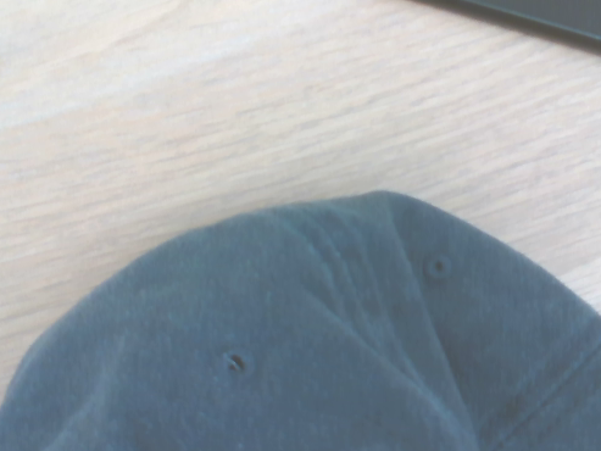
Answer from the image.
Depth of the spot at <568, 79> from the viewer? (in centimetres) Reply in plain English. The distance between the lens and the spot at <568, 79> is 22.7 centimeters.
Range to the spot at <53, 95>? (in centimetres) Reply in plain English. By my estimate, the spot at <53, 95> is 22.8 centimeters from the camera.
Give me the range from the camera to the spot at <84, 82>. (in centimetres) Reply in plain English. Along the camera's viewing axis, the spot at <84, 82> is 22.8 centimeters out.
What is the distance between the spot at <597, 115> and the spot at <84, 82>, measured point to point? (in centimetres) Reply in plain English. The direct distance between the spot at <597, 115> and the spot at <84, 82> works out to 15.7 centimeters.
